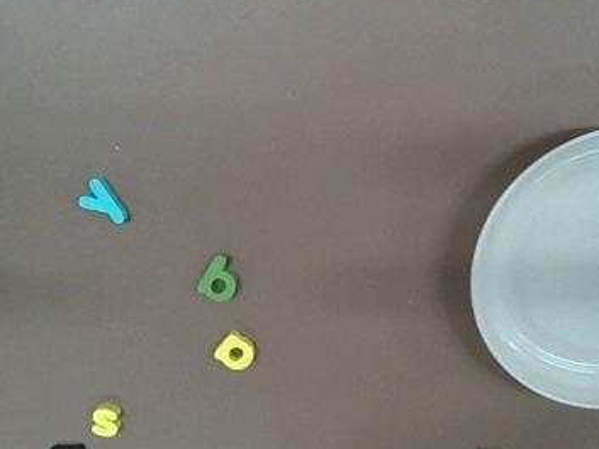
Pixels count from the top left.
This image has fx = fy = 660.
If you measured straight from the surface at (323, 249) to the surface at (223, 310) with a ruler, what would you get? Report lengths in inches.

approximately 3.4 in

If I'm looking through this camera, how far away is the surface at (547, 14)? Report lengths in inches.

approximately 15.6 in

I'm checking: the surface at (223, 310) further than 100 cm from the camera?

no

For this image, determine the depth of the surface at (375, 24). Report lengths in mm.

approximately 409 mm

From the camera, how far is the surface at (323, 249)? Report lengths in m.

approximately 0.456 m

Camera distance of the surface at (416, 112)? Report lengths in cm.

approximately 42.2 cm

